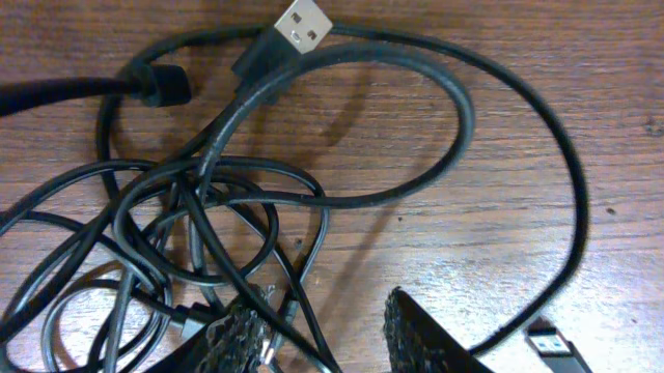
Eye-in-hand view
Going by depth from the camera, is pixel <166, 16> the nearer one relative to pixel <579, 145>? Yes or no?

yes

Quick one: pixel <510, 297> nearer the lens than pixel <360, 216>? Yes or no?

no

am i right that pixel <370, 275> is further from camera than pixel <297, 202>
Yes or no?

yes

